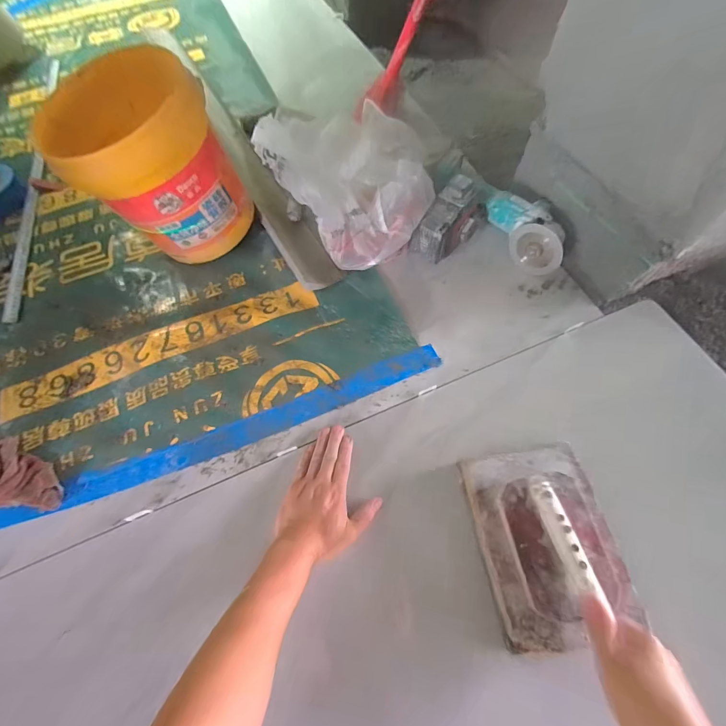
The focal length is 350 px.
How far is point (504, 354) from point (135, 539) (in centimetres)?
61.3

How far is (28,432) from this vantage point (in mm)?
540

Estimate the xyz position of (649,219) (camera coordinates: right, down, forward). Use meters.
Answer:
(0.391, -0.195, 0.470)

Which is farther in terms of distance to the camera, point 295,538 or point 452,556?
point 452,556

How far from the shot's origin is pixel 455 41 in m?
1.321

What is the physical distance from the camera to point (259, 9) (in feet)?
4.385

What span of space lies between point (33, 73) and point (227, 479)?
142.3cm

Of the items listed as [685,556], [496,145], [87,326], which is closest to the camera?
[685,556]

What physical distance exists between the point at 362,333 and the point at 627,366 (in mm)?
426

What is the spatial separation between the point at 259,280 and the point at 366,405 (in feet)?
1.081

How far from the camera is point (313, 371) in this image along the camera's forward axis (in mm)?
581

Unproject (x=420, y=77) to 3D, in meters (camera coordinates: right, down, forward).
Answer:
(0.186, -0.927, 1.122)

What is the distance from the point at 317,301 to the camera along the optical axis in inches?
25.46

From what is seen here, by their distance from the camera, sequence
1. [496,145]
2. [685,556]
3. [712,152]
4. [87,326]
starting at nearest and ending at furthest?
[712,152], [685,556], [87,326], [496,145]

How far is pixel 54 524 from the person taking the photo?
1.609 feet

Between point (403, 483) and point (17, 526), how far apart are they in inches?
21.50

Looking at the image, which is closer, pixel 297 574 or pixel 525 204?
pixel 297 574

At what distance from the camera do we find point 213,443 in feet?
1.768

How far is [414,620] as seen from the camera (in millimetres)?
456

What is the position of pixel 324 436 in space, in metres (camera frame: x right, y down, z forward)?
(-0.058, 0.111, 0.524)

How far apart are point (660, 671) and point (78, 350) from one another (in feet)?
2.883

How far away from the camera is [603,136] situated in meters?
0.485

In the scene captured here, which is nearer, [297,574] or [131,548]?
[297,574]
